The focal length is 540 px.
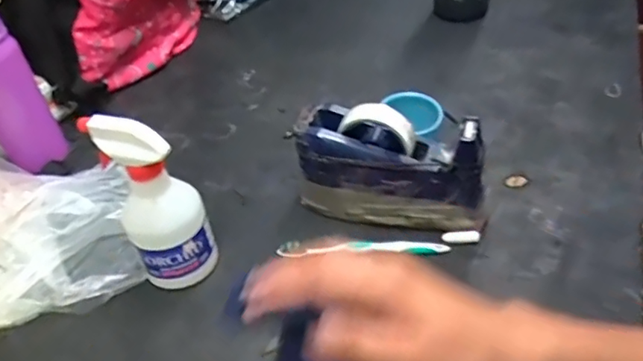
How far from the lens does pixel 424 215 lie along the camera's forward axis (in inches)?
23.05

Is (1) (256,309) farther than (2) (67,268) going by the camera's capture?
No

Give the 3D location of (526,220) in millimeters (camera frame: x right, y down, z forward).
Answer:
(227, 44, 598)

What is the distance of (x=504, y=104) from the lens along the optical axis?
0.75 m

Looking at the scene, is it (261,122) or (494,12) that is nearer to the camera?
(261,122)

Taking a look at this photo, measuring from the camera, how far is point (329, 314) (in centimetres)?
28.3

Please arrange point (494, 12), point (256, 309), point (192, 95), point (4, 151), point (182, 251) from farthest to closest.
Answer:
1. point (494, 12)
2. point (192, 95)
3. point (4, 151)
4. point (182, 251)
5. point (256, 309)

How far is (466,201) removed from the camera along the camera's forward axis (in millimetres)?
565

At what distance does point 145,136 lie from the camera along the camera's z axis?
0.47m

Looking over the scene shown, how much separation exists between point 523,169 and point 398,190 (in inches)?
7.14

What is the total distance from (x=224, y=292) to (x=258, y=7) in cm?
62.9

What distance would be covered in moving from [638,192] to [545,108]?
185 millimetres

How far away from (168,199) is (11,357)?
0.729 ft

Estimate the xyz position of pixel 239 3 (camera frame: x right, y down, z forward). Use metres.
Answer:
(-0.157, -0.337, 1.027)

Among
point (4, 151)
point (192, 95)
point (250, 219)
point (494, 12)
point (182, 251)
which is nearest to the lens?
point (182, 251)

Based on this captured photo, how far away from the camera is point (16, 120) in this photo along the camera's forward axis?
2.275ft

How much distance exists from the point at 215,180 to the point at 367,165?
0.734ft

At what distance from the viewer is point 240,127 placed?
30.40 inches

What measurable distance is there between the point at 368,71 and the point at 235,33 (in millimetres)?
282

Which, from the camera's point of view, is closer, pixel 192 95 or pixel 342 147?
pixel 342 147

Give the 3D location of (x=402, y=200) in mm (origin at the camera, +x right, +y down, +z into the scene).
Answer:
(87, 21, 579)

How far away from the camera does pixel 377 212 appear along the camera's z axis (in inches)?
23.52

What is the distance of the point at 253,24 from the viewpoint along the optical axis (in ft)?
3.32
